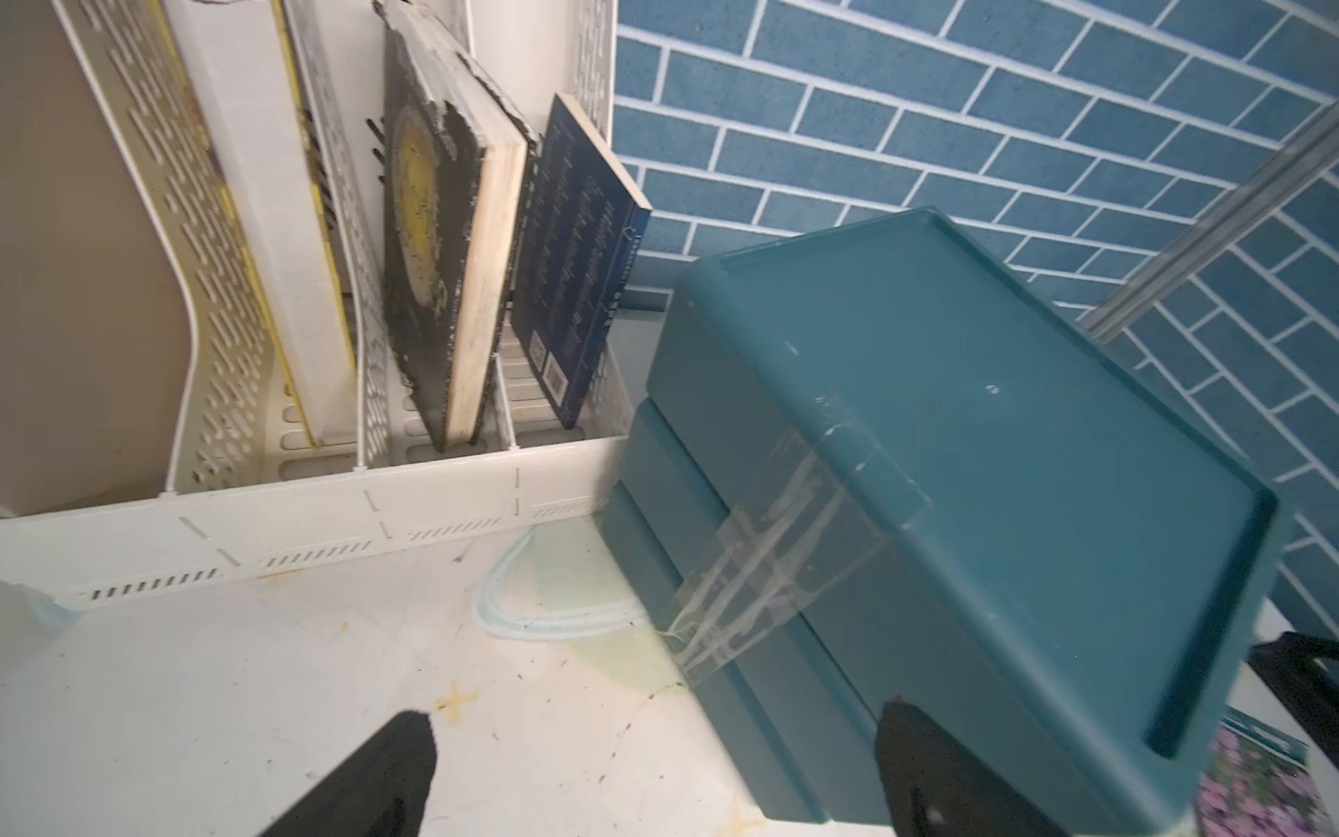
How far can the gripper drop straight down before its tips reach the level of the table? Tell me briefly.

The drop is 0.229 metres.

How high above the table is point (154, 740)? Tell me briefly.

It's 0.000 metres up.

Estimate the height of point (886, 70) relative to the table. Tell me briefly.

Its height is 0.230 metres.

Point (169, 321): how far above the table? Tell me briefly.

Its height is 0.085 metres.

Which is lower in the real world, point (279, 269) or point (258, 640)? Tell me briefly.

Point (258, 640) is lower.

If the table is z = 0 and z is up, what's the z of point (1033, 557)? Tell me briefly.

It's 0.222 metres up.

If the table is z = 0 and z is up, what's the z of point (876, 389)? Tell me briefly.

It's 0.222 metres up.

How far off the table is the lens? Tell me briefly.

The camera is at 0.333 metres.

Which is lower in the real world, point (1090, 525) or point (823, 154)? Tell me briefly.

Point (823, 154) is lower.

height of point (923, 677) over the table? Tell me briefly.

It's 0.193 metres up.

